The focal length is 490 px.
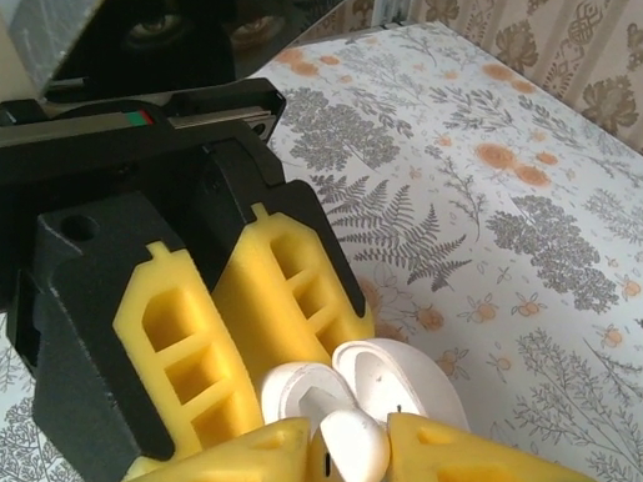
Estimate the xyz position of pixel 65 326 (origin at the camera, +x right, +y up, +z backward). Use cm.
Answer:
(-4.3, -1.4, -8.3)

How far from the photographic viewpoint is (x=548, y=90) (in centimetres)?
58.7

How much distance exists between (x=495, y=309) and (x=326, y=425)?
302 mm

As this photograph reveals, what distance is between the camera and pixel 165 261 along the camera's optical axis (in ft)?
0.309

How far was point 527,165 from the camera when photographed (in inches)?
18.89

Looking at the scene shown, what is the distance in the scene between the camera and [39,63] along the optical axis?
66mm

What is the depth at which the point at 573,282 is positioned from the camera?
37.8 centimetres

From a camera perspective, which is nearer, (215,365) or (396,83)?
(215,365)

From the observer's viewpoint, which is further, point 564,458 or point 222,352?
point 564,458

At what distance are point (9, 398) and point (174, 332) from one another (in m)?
0.254

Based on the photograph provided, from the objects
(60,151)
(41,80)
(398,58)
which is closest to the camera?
(41,80)

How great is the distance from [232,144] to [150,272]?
4.1 centimetres

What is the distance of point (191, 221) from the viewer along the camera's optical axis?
12.5 centimetres

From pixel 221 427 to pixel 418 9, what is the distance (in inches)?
29.87

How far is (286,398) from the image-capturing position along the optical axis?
0.316 ft

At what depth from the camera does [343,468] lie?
0.079m

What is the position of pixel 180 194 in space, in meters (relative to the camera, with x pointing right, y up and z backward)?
(-0.035, 0.011, -0.121)

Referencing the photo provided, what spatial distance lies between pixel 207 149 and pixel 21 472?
24.5cm

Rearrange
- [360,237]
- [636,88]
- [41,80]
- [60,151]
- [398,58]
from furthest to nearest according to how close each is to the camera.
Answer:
1. [398,58]
2. [636,88]
3. [360,237]
4. [60,151]
5. [41,80]

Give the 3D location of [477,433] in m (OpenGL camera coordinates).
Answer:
(0.095, -0.118, -0.290)

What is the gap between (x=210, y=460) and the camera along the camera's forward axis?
0.241 feet

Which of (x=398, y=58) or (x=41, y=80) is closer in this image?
(x=41, y=80)

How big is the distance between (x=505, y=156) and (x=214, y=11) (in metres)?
0.467
